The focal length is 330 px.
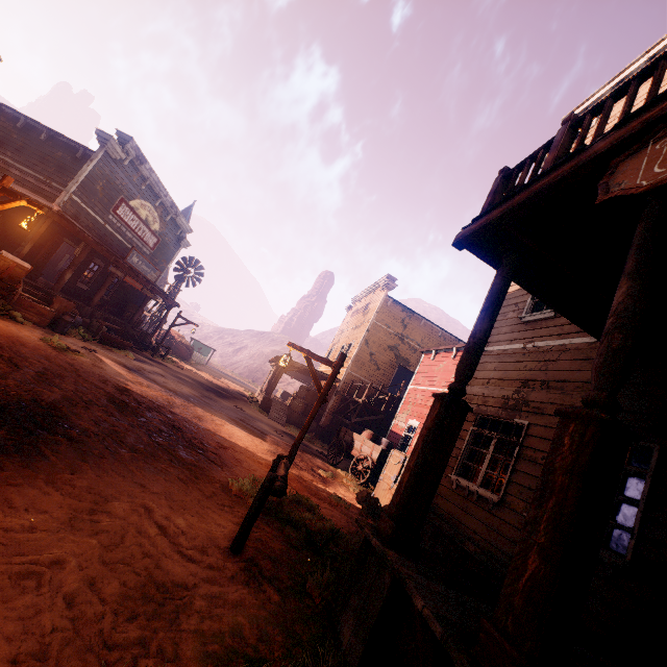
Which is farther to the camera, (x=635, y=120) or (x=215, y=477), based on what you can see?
(x=215, y=477)

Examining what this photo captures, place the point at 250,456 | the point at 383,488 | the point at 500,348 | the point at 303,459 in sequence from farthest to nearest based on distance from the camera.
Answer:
the point at 303,459 → the point at 383,488 → the point at 250,456 → the point at 500,348

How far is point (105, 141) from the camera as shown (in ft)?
48.8

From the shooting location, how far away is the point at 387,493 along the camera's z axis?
10.5 metres

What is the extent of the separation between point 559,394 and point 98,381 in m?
9.86

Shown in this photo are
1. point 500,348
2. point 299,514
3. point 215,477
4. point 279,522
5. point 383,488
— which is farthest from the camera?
point 383,488

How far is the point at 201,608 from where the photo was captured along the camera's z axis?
271cm

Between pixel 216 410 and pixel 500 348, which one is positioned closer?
pixel 500 348

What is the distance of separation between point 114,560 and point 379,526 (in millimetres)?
2457

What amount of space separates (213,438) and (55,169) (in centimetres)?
1481

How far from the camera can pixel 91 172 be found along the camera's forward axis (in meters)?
15.1

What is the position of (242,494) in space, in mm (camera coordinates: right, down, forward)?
(-1511, 2669, 5527)

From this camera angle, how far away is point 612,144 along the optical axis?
2568 mm

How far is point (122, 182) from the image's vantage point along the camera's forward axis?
17.0 m

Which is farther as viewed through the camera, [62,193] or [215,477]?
[62,193]

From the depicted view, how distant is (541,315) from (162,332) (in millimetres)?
31656

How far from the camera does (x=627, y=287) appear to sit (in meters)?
2.46

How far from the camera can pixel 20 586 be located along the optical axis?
7.00 ft

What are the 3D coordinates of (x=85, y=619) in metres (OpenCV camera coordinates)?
(-1.60, 1.85, 2.16)

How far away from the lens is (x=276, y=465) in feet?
17.7

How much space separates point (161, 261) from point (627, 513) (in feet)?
84.9

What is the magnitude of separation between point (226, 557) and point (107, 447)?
8.18ft

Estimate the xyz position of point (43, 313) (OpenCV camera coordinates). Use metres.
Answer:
(-9.60, -0.67, 11.03)
